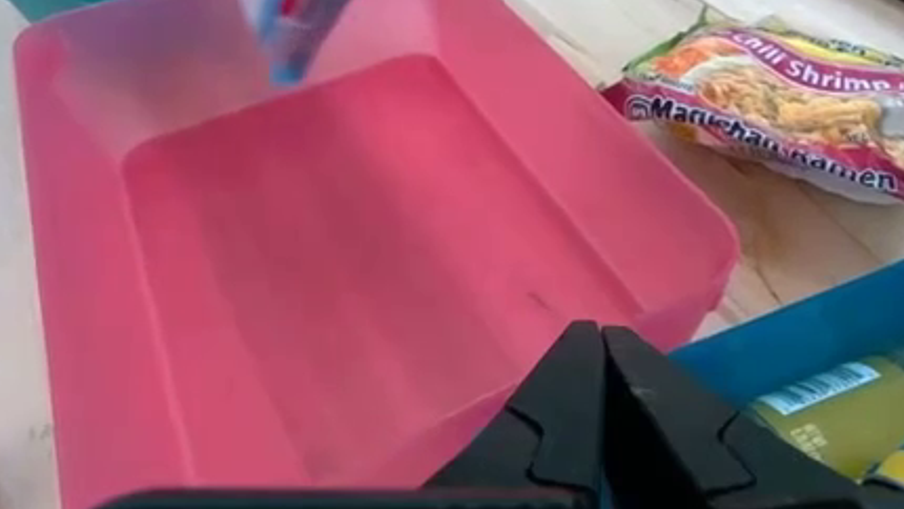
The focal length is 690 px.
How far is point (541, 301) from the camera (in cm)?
27.3
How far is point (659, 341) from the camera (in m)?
0.20
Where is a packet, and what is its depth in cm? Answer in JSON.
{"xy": [816, 106], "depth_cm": 27.9}
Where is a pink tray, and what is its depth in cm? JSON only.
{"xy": [331, 247], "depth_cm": 29.3}
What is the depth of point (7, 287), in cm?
28.1
